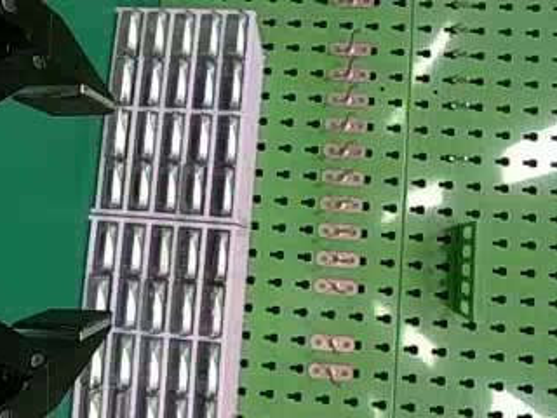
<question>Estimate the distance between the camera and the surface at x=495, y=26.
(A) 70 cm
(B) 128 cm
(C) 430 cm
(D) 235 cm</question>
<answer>(A)</answer>
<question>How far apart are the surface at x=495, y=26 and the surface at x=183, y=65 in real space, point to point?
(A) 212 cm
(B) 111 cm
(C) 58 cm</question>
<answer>(C)</answer>
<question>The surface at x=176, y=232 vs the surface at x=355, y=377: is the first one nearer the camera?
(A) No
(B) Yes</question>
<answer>(B)</answer>
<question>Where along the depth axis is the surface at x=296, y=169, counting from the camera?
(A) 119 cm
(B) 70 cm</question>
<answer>(B)</answer>
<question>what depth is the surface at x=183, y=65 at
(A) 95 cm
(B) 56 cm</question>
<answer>(B)</answer>
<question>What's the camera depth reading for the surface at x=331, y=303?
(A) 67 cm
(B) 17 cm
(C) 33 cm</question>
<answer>(A)</answer>
